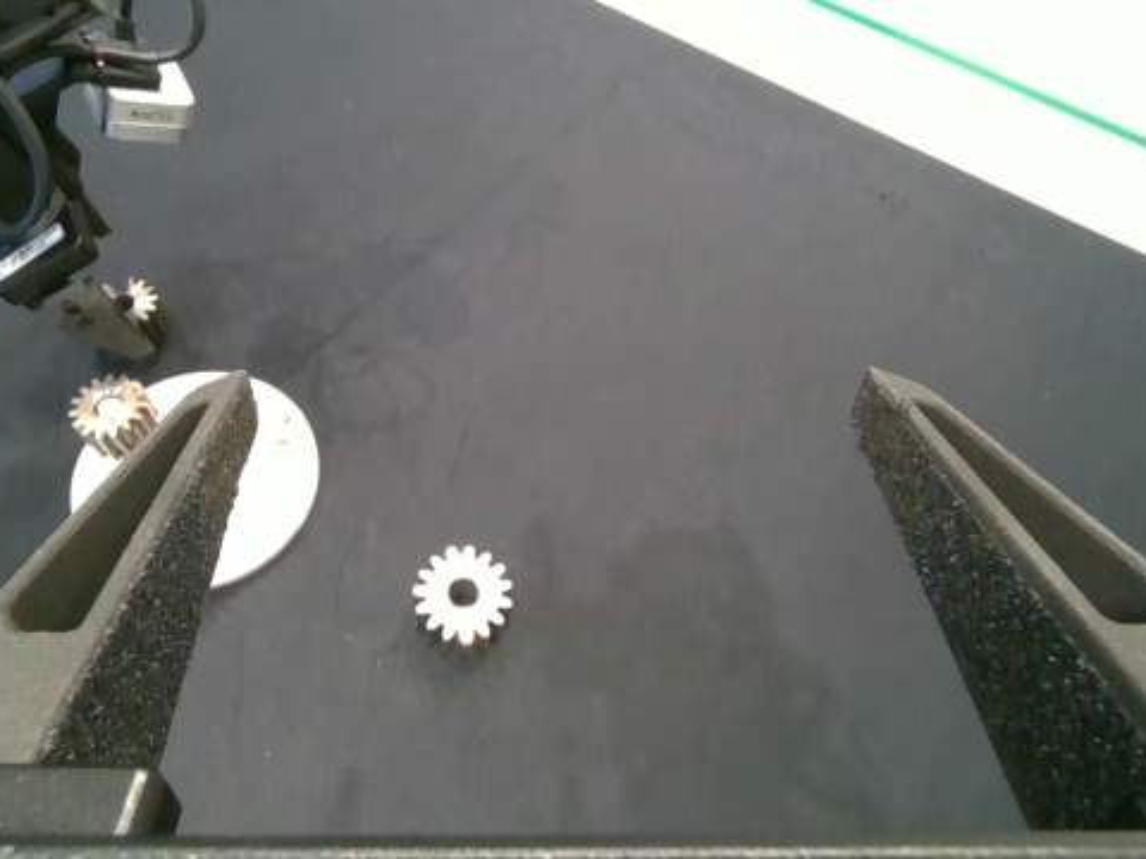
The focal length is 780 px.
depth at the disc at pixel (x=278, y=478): 44 cm.
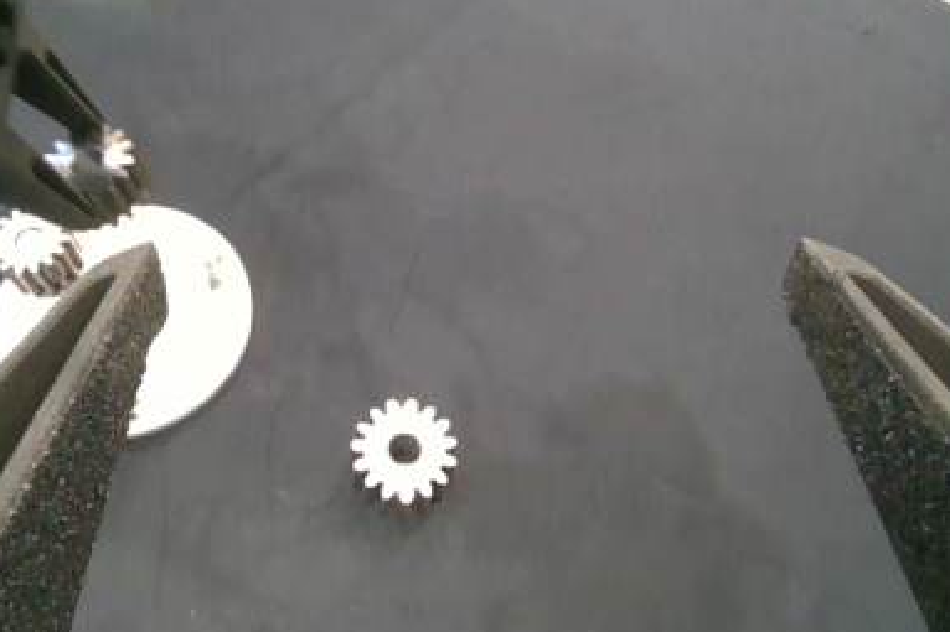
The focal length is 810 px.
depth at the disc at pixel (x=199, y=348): 42 cm.
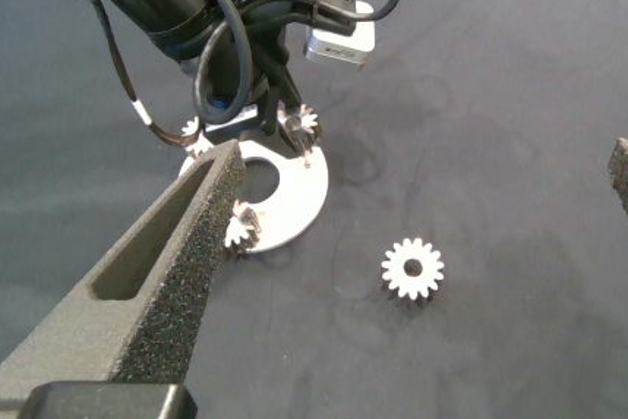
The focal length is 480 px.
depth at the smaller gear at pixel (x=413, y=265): 40 cm.
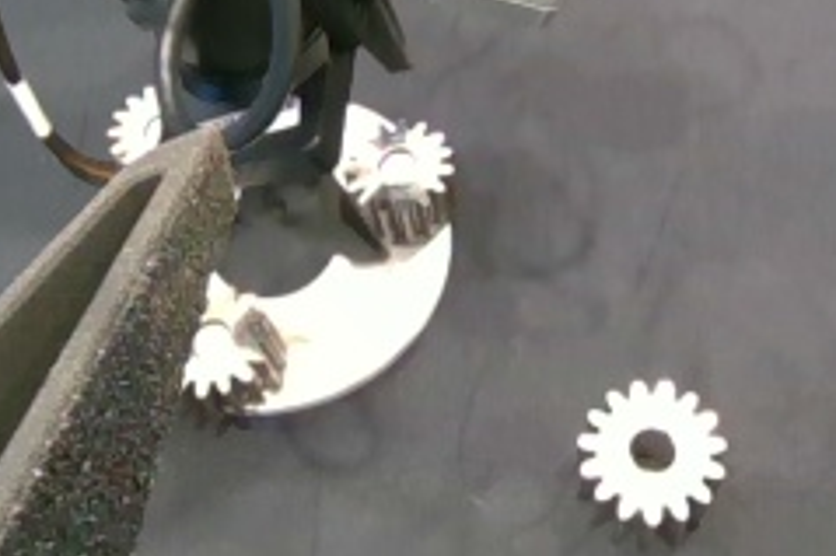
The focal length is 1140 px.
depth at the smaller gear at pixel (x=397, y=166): 44 cm.
